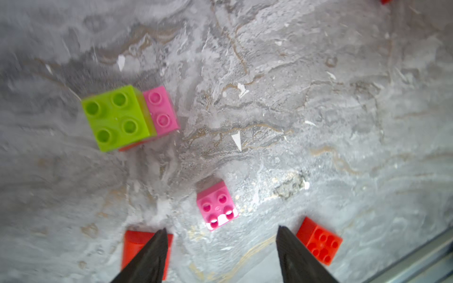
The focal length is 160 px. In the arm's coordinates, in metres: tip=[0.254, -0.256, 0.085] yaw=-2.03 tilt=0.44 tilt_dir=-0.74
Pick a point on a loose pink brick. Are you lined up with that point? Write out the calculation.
Loose pink brick: at (217, 206)
Going straight down, the gripper lands at: (215, 201)
Gap right in the picture ≈ 0.003 m
Gap up in the picture ≈ -0.005 m
Picture right, in the arm's axes = (cos(yaw), sin(yaw)) = (cos(-2.03), sin(-2.03)) = (-0.443, -0.896)
Picture up, in the arm's axes = (-sin(yaw), cos(yaw)) = (0.896, -0.443)
Move = gap right * picture right + gap up * picture up = 0.003 * (-0.443, -0.896) + (-0.005) * (0.896, -0.443) = (-0.006, 0.000) m
New position = tip + move = (0.254, -0.256) + (-0.006, 0.000) = (0.248, -0.256) m
Length of the move = sqrt((-0.006)^2 + 0.000^2) = 0.006 m
Lined up (within 0.02 m)? 0.006 < 0.02, so yes
